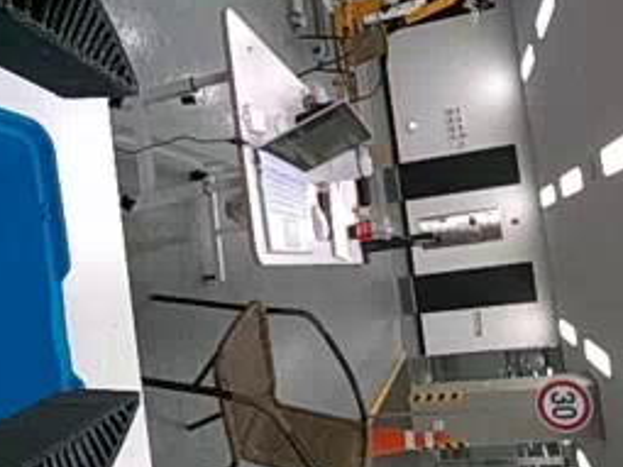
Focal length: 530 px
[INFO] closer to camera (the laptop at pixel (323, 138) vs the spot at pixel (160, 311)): laptop at pixel (323, 138)
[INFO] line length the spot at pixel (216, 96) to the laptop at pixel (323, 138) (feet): 5.5
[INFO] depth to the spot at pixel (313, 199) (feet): 5.5
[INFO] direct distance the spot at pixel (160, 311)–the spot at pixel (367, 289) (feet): 15.2
